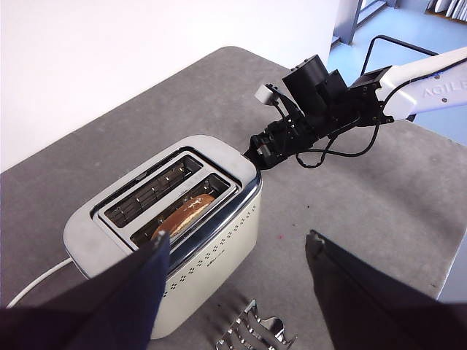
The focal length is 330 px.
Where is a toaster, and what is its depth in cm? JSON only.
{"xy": [111, 226], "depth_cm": 40.3}
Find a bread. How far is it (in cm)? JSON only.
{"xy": [184, 215], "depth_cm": 41.1}
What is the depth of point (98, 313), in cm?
7.7
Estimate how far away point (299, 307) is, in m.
0.518
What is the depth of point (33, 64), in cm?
63.8
